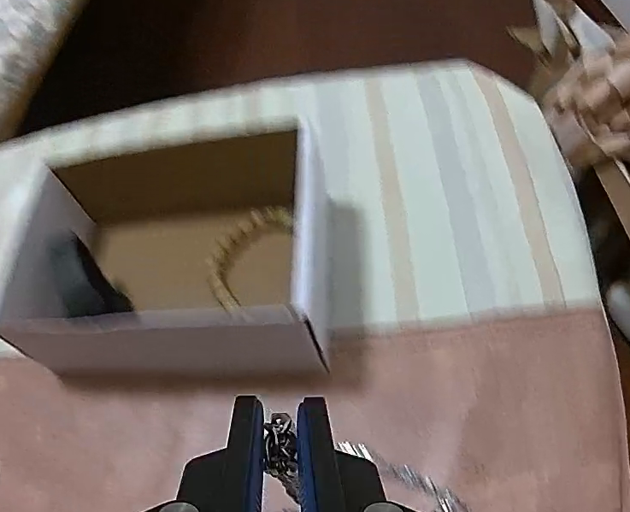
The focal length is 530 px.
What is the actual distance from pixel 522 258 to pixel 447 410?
0.335 feet

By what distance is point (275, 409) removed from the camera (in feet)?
0.89

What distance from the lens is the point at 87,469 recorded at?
0.875 feet

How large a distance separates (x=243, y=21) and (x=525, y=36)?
777 mm

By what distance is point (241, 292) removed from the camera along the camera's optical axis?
0.31 m

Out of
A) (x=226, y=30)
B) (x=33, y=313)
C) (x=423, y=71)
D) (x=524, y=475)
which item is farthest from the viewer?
(x=226, y=30)

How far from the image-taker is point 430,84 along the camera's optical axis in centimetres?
38.0

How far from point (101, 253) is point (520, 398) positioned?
0.937ft

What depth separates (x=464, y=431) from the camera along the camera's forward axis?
24.9cm

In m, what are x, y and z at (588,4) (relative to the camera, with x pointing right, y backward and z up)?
(0.689, -1.080, 0.627)

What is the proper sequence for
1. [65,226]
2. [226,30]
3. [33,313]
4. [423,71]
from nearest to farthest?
[33,313] → [65,226] → [423,71] → [226,30]

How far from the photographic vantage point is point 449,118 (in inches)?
14.04

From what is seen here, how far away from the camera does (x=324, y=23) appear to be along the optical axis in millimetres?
1230

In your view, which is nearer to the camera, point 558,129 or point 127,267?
point 127,267

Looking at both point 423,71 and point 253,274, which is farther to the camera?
point 423,71

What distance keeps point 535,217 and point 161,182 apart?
9.33 inches

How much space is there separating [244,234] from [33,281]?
0.14m

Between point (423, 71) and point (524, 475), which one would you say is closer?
point (524, 475)

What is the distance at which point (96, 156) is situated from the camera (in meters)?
0.31

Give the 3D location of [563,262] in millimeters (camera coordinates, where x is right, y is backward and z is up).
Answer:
(148, -289, -3)

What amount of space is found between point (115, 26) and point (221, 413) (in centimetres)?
150.4

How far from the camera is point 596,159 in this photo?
571 millimetres

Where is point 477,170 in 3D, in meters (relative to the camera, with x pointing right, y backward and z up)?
(0.106, -0.331, 0.056)
